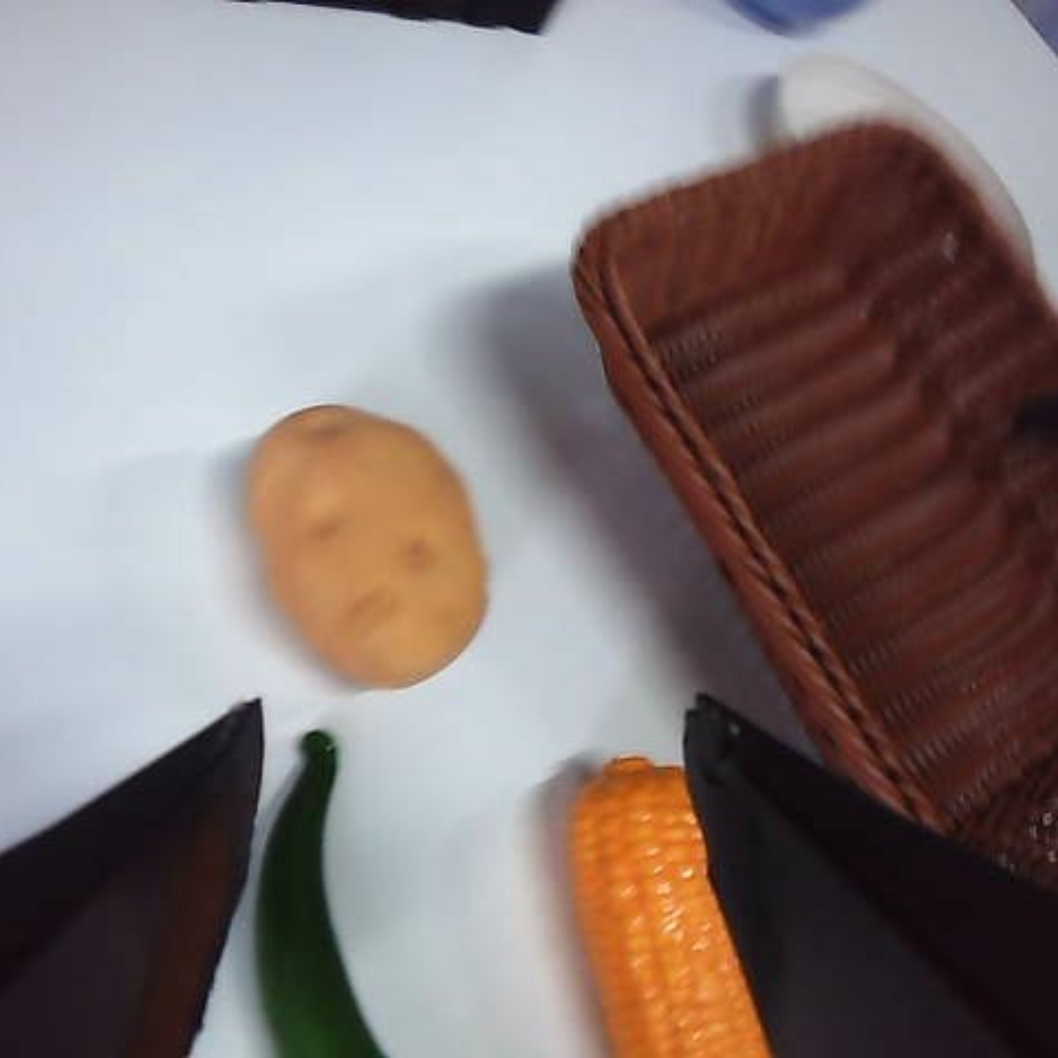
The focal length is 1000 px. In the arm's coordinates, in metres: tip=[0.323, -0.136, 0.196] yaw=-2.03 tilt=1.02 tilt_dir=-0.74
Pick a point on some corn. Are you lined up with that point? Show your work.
Corn: at (664, 957)
Where the gripper would land if it went straight down: (207, 982)
Gap right in the image ~ 0.113 m
Gap up in the image ~ 0.006 m
Image right, in the arm's axes = (cos(yaw), sin(yaw)) = (cos(-2.03), sin(-2.03)) = (-0.443, -0.896)
Image up, in the arm's axes = (-sin(yaw), cos(yaw)) = (0.896, -0.443)
Move = gap right * image right + gap up * image up = 0.113 * (-0.443, -0.896) + 0.006 * (0.896, -0.443) = (-0.045, -0.104) m
Target = tip + move = (0.323, -0.136) + (-0.045, -0.104) = (0.278, -0.240) m
Length of the move = sqrt((-0.045)**2 + (-0.104)**2) = 0.113 m
Lined up (within 0.02 m)? 0.113 >= 0.02, so no
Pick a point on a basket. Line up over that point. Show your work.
Basket: at (816, 318)
Where the gripper would land if it went straight down: (207, 982)
Gap right in the image ~ 0.203 m
Gap up in the image ~ 0.263 m
Image right, in the arm's axes = (cos(yaw), sin(yaw)) = (cos(-2.03), sin(-2.03)) = (-0.443, -0.896)
Image up, in the arm's axes = (-sin(yaw), cos(yaw)) = (0.896, -0.443)
Move = gap right * image right + gap up * image up = 0.203 * (-0.443, -0.896) + 0.263 * (0.896, -0.443) = (0.146, -0.298) m
Target = tip + move = (0.323, -0.136) + (0.146, -0.298) = (0.469, -0.434) m
Length of the move = sqrt(0.146**2 + (-0.298)**2) = 0.332 m
Lined up to begin with (within 0.02 m)? 0.332 >= 0.02, so no
